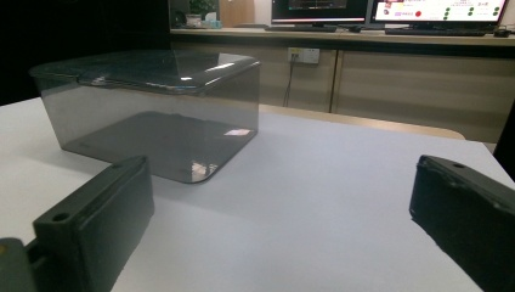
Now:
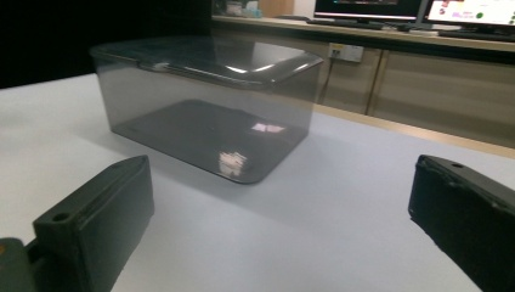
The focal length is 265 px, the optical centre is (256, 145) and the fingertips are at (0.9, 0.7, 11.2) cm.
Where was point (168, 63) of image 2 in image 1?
[104, 76]
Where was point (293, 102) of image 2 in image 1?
[233, 104]
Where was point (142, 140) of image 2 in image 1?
[95, 155]
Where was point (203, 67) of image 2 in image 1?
[140, 77]
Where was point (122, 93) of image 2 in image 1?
[69, 111]
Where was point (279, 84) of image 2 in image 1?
[213, 86]
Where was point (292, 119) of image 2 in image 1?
[236, 120]
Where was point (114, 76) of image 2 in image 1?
[58, 94]
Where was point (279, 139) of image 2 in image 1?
[226, 139]
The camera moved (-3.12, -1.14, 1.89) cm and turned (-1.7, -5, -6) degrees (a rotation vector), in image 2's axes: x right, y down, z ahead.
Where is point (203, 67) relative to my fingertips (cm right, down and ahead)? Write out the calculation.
In image 1: (140, 77)
Lens distortion: small
Without the rotation = (140, 77) rotated by (1.7, 5, 6) degrees = (174, 61)
Parallax in x = 174 - 203 = -29 px
Pixels from centre = 174 - 256 = -82 px
Depth = (focal length · move right - pixels from centre · move ahead) / parallax = (265 · (-3.12) - (-82) · 1.89) / (-29) = (-826.8 - (-154.98)) / (-29) = -671.82 / (-29) = 23.2 cm
Right of the camera = (x - centre x) · depth / focal length = (203 - 256) · 23.2 / 265 = -4.6 cm
Down from the camera = (y - centre y) · depth / focal length = (67 - 145) · 23.2 / 265 = -6.8 cm
Offset = (right, down, depth) - fingertips = (-4.6, -6.8, 23.2) - (0.9, 0.7, 11.2) = (-5.5, -7.5, 12.0) cm
Between the fingers? no
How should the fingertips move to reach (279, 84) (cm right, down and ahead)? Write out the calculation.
In image 1: (213, 86)
Lens distortion: small
Without the rotation = (213, 86) rotated by (1.7, 5, 6) degrees = (243, 75)
Parallax in x = 243 - 279 = -36 px
Pixels from centre = 243 - 256 = -13 px
Depth = (focal length · move right - pixels from centre · move ahead) / parallax = (265 · (-3.12) - (-13) · 1.89) / (-36) = (-826.8 - (-24.57)) / (-36) = -802.23 / (-36) = 22.3 cm
Right of the camera = (x - centre x) · depth / focal length = (279 - 256) · 22.3 / 265 = 1.9 cm
Down from the camera = (y - centre y) · depth / focal length = (84 - 145) · 22.3 / 265 = -5.1 cm
Offset = (right, down, depth) - fingertips = (1.9, -5.1, 22.3) - (0.9, 0.7, 11.2) = (1.0, -5.8, 11.1) cm
Between the fingers? no
